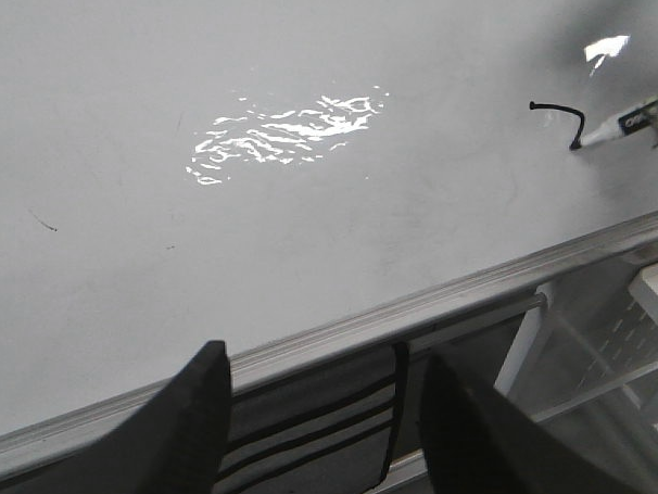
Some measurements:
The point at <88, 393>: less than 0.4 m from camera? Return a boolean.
true
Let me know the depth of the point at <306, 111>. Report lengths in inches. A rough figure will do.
The depth is 11 in.
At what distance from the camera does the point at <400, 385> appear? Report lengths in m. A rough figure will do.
It's 0.46 m away.
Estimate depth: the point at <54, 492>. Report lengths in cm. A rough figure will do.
Close to 6 cm.
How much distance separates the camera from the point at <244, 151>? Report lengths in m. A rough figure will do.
0.28 m from the camera.
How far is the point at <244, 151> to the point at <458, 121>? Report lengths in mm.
That's roughly 126 mm.
